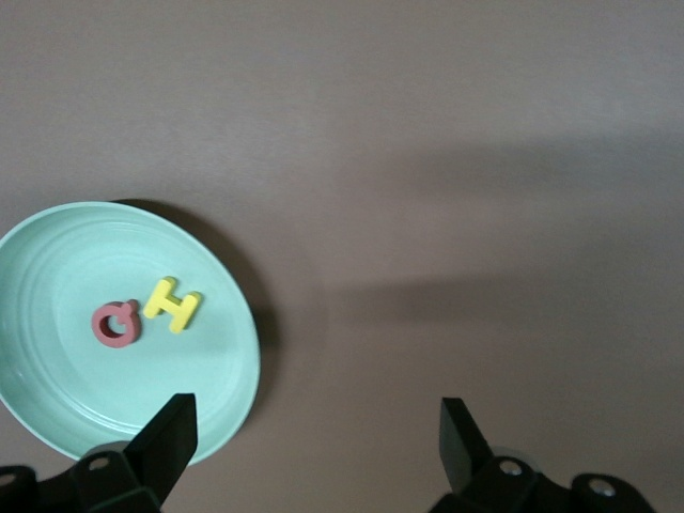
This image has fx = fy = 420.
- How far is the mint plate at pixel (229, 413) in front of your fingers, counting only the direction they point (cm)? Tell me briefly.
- 12.4cm along the approach axis.
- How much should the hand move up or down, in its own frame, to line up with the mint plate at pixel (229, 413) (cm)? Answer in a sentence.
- It's 5.7cm down in the gripper's frame.
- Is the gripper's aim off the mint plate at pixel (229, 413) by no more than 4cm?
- Nope.
